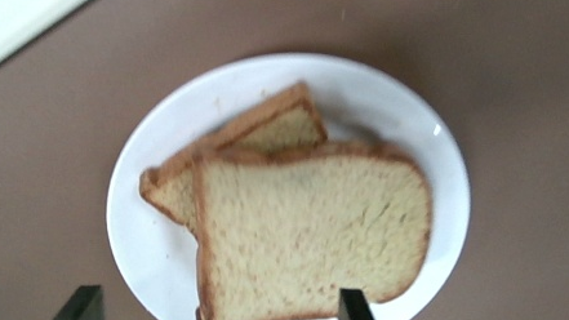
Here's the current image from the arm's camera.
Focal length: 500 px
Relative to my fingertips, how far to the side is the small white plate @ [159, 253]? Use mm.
left by 53

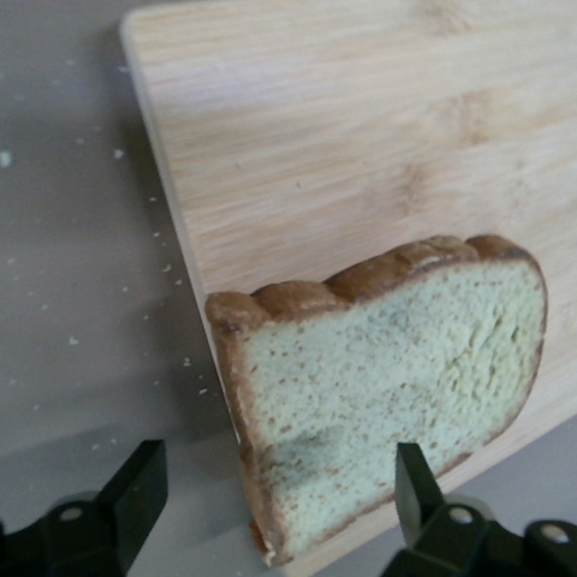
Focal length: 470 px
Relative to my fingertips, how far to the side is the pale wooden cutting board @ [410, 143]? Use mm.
right by 43

